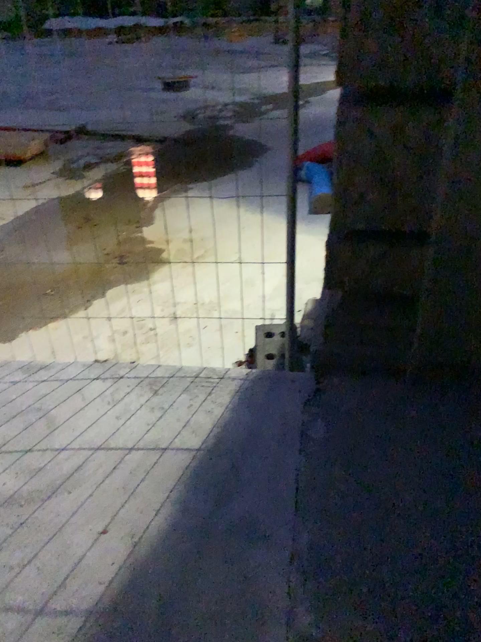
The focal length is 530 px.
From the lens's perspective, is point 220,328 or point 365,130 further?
point 220,328

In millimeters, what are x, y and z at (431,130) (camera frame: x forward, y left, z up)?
(1826, -657, 630)

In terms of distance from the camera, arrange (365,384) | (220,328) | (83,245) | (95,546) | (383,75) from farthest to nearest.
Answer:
(83,245) → (220,328) → (365,384) → (383,75) → (95,546)

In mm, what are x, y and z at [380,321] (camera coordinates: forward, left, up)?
(2260, -601, -30)

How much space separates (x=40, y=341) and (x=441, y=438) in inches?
84.0

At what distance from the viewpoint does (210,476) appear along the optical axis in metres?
1.86

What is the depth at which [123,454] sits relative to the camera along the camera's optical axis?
198 cm

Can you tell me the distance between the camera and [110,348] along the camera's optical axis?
9.74 feet

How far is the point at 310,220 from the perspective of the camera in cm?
444

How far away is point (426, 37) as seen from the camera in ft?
5.54

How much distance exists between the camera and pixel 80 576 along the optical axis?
5.13 feet

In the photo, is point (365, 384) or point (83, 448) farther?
point (365, 384)

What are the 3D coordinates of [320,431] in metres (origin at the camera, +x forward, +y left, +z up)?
(2.03, -0.31, -0.45)

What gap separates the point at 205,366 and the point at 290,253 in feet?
2.61

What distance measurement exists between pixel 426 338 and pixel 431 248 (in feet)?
1.24

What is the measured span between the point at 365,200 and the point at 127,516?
1.40 metres

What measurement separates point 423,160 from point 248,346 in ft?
4.81

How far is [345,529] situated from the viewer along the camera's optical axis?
1.64 meters

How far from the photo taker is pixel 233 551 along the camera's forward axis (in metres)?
1.59

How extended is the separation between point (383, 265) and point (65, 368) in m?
1.51

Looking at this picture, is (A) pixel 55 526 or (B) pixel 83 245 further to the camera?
(B) pixel 83 245

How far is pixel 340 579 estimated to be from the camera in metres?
1.49

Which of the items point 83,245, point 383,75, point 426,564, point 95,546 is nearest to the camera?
point 426,564
